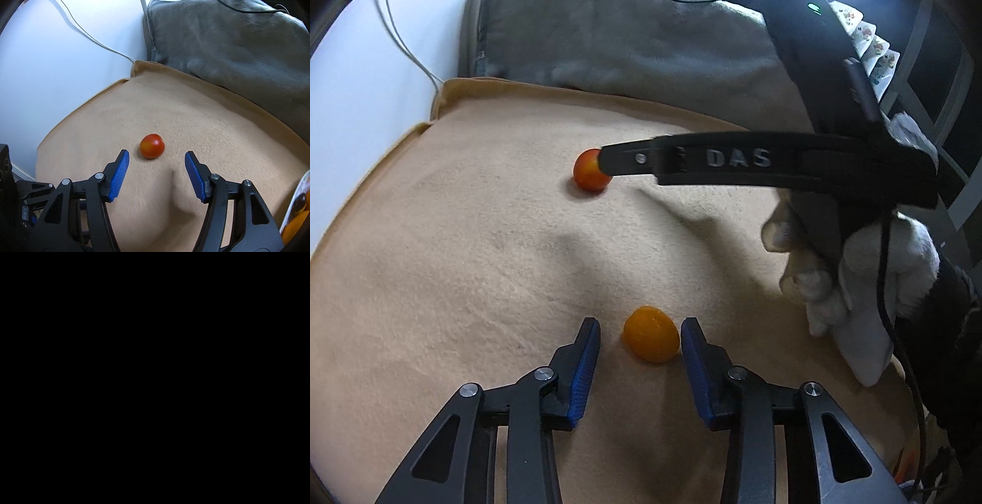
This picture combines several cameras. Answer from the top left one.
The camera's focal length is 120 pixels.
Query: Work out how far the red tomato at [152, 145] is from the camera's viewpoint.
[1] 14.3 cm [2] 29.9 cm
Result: 1
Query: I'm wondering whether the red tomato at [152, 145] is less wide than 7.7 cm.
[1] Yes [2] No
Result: 1
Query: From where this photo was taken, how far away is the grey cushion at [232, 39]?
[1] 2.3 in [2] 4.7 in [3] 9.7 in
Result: 2
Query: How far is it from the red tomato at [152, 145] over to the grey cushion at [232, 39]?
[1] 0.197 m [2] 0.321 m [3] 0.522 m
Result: 1
